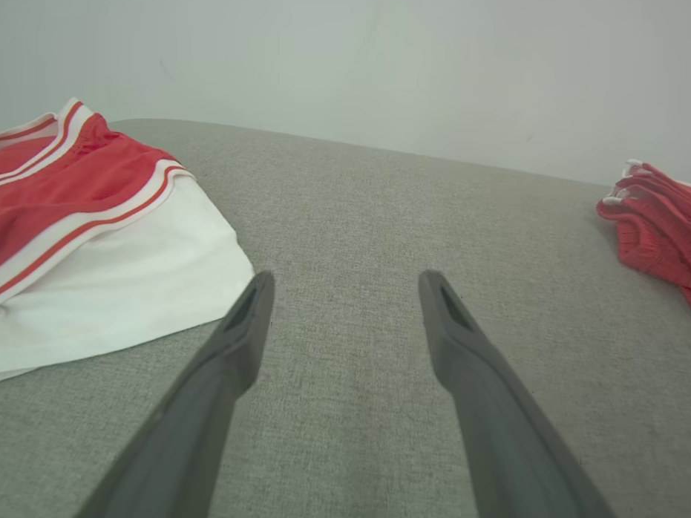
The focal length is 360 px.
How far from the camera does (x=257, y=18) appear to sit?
0.54 metres

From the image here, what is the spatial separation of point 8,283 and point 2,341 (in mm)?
32

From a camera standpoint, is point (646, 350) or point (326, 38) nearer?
point (646, 350)

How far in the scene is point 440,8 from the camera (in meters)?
0.52

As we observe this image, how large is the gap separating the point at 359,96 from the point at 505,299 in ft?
1.52

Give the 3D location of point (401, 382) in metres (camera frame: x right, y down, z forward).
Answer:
(0.029, 0.065, 0.185)

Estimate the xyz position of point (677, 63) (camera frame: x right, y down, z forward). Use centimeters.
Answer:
(49.2, -29.2, 51.9)

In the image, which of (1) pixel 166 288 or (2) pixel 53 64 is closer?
(1) pixel 166 288

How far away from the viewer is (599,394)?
0.19 metres

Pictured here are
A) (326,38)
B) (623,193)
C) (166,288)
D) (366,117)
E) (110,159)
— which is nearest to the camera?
(166,288)

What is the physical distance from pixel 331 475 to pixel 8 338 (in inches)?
6.86

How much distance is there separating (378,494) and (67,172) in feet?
0.90

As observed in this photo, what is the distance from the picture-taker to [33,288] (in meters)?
0.19

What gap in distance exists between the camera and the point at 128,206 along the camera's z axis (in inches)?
9.55

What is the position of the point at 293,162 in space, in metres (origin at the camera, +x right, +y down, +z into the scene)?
(-0.052, -0.098, 0.369)

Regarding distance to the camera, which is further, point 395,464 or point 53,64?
point 53,64

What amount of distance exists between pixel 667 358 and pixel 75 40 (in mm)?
849

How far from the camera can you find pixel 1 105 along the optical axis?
64.5 cm

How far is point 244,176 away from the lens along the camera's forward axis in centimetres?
33.1

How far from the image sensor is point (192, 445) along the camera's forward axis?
62 mm

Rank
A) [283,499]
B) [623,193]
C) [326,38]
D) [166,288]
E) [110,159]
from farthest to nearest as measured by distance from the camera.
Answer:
1. [326,38]
2. [623,193]
3. [110,159]
4. [166,288]
5. [283,499]

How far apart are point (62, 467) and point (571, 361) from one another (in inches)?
10.24

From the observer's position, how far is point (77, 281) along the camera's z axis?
198 mm
